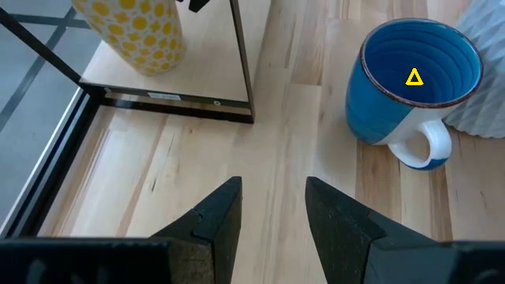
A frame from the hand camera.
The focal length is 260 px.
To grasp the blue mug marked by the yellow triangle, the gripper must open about 3.1 inches.
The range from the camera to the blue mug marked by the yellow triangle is 9.5 inches.
